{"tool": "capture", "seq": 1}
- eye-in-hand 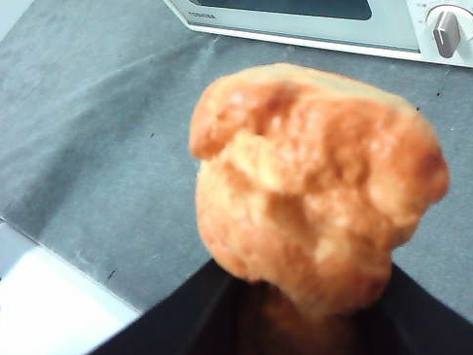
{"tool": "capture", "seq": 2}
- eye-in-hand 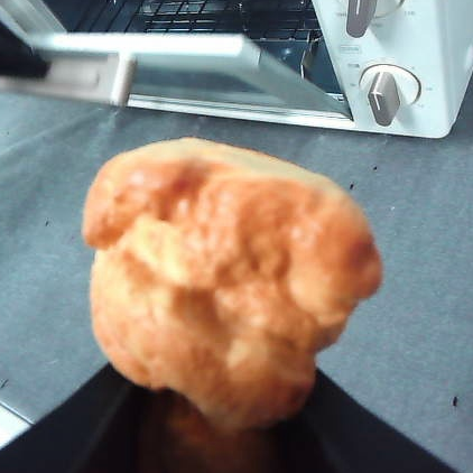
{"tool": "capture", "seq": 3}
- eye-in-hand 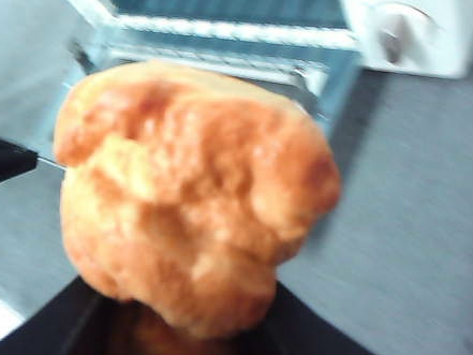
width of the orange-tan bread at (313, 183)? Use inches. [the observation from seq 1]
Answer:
around 1.9 inches
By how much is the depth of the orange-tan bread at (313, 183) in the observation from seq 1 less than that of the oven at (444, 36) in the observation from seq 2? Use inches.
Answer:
7.6 inches
